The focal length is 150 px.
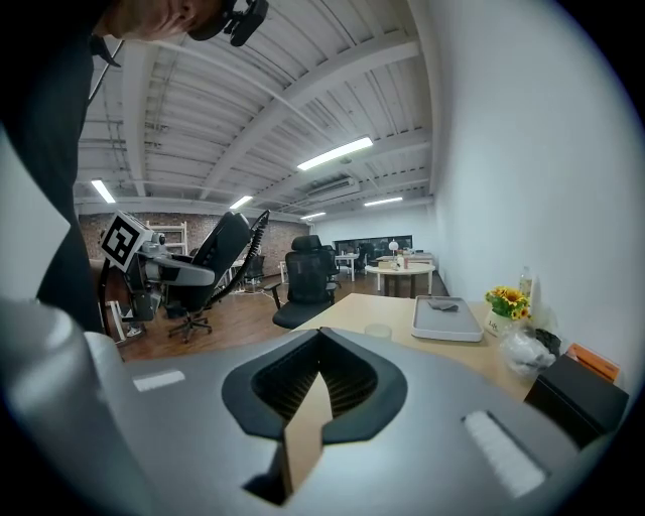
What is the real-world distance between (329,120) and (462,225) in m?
2.375

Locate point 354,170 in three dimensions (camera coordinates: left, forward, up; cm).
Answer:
(-80.1, 355.4, 216.6)

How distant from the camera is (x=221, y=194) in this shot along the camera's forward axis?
403.9cm

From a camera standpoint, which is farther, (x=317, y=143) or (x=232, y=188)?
(x=232, y=188)

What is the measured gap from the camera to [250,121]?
167.7cm

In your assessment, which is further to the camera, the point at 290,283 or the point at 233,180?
the point at 233,180

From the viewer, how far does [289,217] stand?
5445 millimetres

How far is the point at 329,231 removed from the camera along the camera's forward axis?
5801 millimetres

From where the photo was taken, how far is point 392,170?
3.557m

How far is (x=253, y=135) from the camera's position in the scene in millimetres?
1673

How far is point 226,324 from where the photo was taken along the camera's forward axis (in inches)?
81.84

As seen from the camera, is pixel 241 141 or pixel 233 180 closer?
pixel 241 141

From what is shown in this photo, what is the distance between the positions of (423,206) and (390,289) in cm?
323.8

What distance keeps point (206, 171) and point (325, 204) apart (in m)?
3.711

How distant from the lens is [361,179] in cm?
412.8

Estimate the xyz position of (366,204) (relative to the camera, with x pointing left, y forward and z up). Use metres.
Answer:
(-1.345, 4.482, 1.595)

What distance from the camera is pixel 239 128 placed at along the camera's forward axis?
1.769m

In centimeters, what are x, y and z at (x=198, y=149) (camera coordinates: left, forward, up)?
(225.1, 194.5, 191.3)

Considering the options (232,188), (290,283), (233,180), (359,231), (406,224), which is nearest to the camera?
(290,283)

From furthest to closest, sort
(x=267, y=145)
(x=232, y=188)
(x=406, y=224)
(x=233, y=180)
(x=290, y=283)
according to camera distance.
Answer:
(x=406, y=224)
(x=232, y=188)
(x=233, y=180)
(x=267, y=145)
(x=290, y=283)

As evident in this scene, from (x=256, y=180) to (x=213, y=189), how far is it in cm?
116.5

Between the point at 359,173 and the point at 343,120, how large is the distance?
2013 mm

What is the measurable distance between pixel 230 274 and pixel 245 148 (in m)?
3.685
